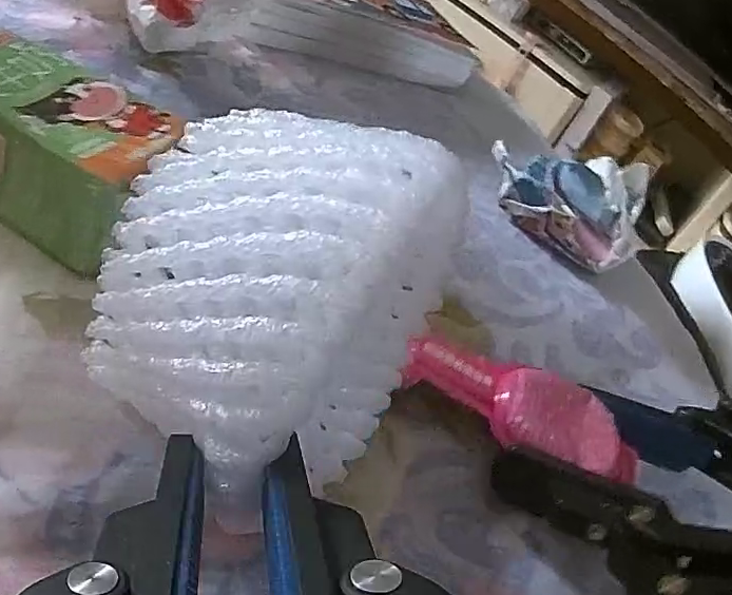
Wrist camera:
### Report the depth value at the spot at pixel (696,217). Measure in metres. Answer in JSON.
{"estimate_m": 1.360}

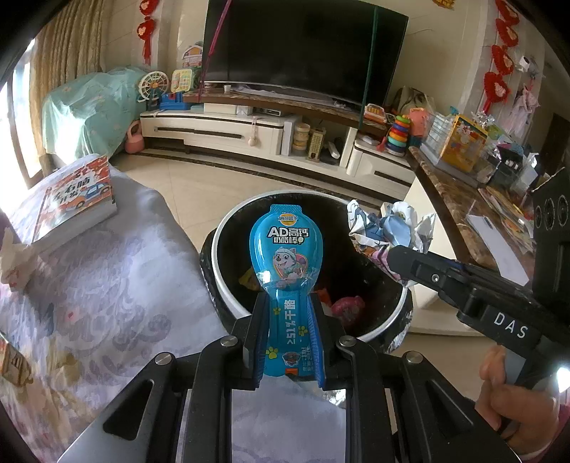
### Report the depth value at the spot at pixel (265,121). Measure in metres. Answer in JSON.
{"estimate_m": 1.090}

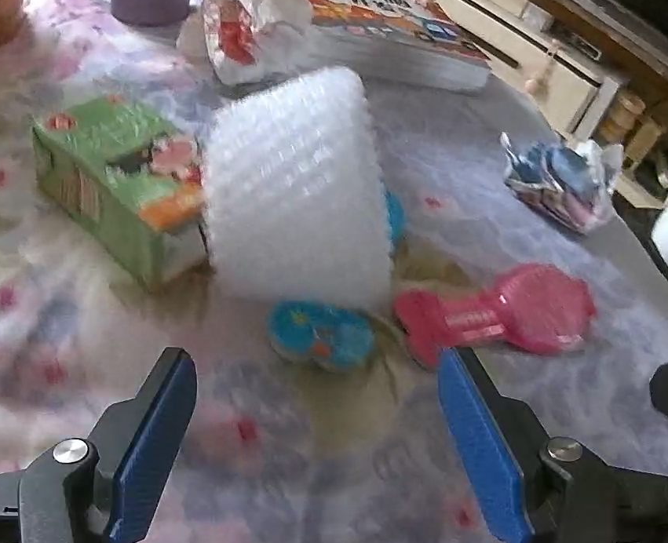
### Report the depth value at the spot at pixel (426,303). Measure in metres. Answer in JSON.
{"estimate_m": 0.206}

